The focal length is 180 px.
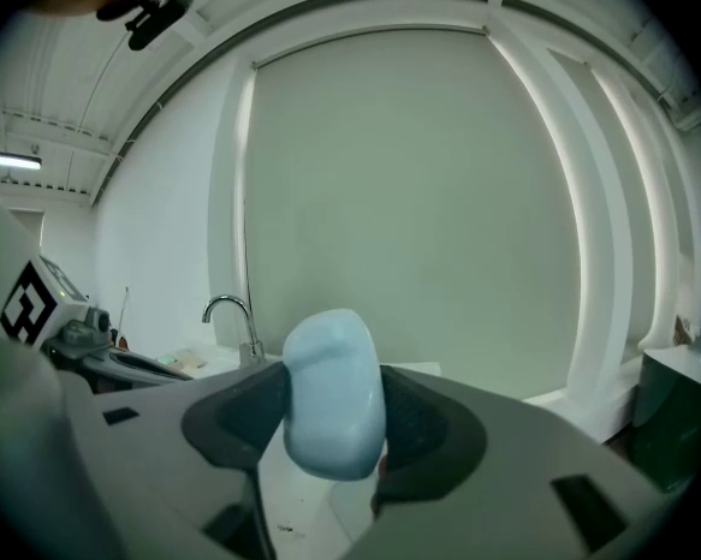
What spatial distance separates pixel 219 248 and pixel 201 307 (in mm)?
253

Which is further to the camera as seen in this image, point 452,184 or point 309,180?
point 309,180

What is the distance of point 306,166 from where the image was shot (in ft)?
2.190

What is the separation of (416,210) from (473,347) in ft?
1.799

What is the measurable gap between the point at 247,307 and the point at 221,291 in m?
0.291

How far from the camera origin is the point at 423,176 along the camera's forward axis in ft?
1.928

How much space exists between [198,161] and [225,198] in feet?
0.776

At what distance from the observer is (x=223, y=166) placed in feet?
2.029

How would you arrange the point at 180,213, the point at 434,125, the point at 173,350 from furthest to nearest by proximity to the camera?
the point at 173,350, the point at 180,213, the point at 434,125

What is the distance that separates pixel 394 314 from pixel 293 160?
2.478 ft

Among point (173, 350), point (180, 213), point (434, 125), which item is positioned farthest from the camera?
point (173, 350)

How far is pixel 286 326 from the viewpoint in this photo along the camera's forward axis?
2.420 ft

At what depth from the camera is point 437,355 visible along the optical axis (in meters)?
0.626

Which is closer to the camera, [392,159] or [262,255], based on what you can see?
[392,159]

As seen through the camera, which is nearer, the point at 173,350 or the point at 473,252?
the point at 473,252

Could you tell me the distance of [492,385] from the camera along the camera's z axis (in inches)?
23.10

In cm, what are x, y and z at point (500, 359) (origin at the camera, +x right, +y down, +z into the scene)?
(59.7, 31.3, 57.6)

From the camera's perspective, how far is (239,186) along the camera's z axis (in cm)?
71.9

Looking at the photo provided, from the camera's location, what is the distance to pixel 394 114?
579 millimetres

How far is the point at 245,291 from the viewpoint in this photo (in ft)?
2.494

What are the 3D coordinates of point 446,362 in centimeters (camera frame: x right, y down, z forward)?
(36.9, 31.2, 62.0)

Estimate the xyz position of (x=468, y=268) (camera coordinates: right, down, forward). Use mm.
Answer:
(416, -40, 585)

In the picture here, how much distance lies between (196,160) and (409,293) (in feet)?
3.575
